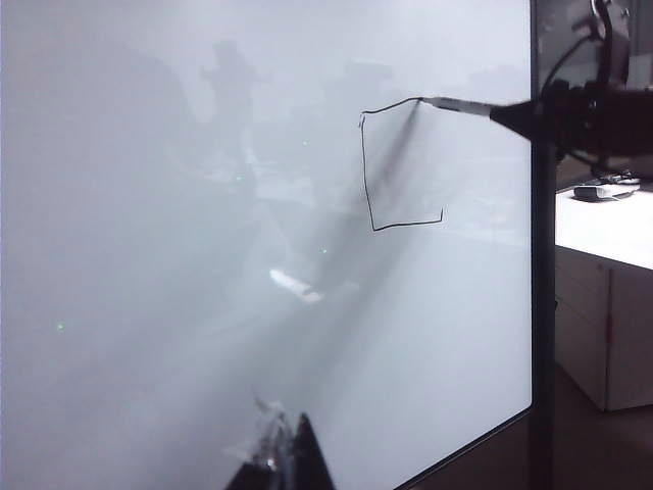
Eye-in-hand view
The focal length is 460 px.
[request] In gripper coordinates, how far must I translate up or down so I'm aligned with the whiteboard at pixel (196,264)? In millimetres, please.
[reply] down by 154
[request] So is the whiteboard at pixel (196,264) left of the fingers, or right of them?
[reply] left
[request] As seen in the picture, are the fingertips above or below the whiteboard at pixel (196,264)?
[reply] below
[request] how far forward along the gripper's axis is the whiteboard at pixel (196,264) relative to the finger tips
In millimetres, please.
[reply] 318
